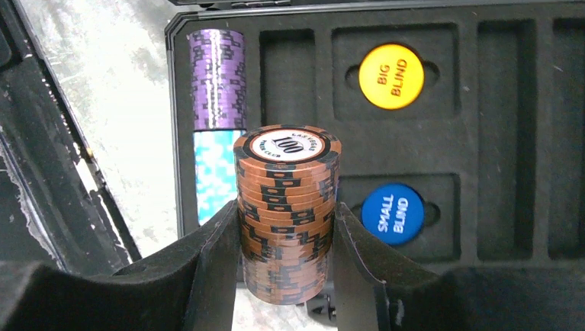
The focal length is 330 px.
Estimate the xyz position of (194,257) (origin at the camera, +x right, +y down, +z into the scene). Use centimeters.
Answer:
(-2.5, 2.4, 8.6)

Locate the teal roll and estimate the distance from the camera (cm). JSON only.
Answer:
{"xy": [214, 173], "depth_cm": 23.2}

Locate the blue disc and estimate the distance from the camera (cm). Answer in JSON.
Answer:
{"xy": [393, 213], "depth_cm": 25.6}

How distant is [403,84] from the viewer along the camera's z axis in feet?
0.820

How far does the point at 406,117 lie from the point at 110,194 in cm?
27.2

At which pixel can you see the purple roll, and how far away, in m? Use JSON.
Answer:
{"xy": [216, 78], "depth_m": 0.228}

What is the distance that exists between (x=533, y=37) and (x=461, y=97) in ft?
0.219

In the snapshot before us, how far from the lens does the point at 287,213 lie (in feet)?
0.381

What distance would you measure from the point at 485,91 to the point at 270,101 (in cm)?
16.7

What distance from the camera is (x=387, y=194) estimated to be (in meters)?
0.254

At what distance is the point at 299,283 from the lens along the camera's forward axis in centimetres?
13.3

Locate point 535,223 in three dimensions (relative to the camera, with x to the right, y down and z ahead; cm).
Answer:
(17.7, 4.2, 23.4)

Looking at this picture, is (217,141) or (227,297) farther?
(217,141)

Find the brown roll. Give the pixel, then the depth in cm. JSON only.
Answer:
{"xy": [285, 207], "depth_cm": 11.5}

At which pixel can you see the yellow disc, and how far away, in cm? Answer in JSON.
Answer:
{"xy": [391, 77], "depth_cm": 25.0}

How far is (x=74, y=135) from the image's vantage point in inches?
12.19

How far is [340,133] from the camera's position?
0.238m

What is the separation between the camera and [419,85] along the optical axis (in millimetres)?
249

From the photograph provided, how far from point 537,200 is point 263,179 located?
224mm

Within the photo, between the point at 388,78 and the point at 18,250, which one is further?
the point at 18,250

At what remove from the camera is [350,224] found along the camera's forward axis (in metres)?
0.114

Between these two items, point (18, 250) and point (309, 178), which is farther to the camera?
point (18, 250)
